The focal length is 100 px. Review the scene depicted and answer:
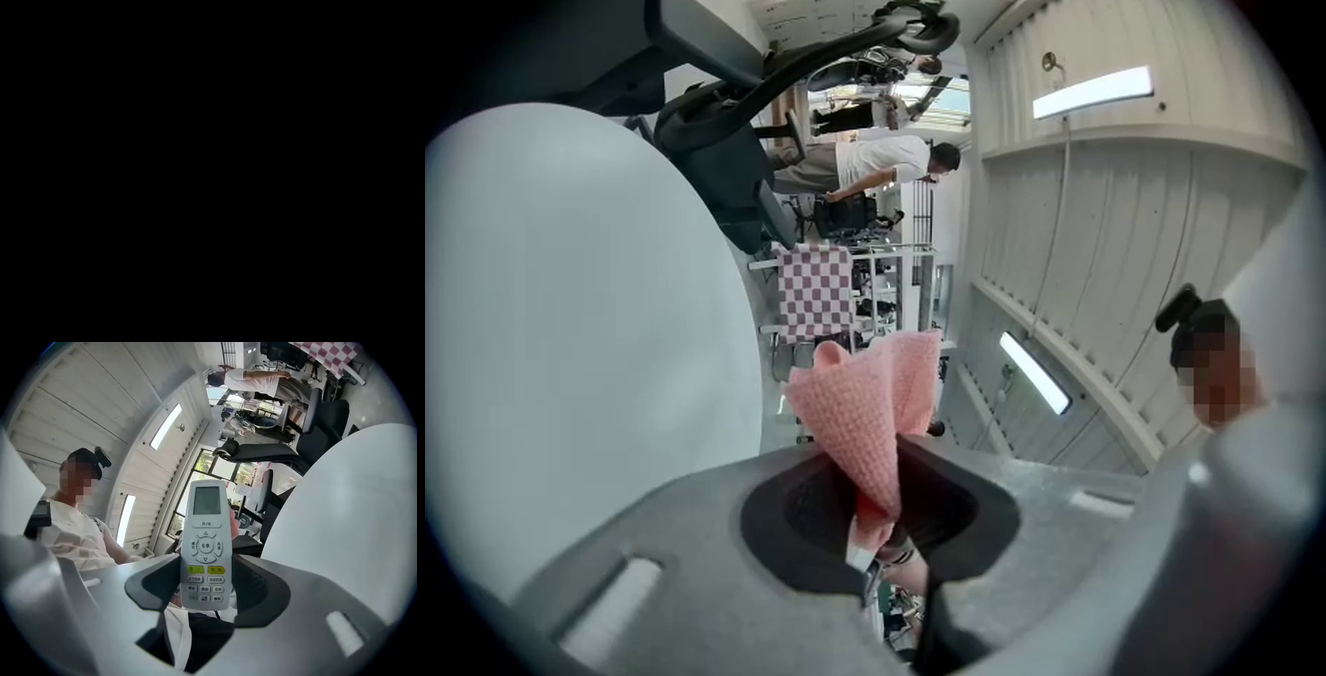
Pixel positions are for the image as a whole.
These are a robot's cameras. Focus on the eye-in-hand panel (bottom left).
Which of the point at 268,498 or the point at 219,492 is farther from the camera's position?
the point at 268,498

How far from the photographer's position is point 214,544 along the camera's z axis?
9.1 centimetres

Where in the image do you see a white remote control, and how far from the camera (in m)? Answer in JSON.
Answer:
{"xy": [206, 544], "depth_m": 0.091}

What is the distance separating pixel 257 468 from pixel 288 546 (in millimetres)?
3068

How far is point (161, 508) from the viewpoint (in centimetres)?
329.9

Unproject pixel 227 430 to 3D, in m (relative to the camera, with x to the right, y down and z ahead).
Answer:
(0.653, -2.403, 2.652)

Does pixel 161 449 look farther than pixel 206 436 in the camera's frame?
No

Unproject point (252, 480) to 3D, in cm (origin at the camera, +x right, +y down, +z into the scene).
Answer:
(145.9, -81.1, 295.4)

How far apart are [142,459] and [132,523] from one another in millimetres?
1729

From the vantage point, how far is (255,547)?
0.496m

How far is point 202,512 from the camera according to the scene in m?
0.101

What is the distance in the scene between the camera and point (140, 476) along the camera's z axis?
6.777 ft

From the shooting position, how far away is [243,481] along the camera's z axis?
10.489 ft

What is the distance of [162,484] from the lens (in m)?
2.959

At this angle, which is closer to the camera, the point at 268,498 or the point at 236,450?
the point at 268,498

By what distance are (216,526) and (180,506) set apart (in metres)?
3.667

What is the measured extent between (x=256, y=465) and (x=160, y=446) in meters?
2.935

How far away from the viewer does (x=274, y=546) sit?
0.268 metres
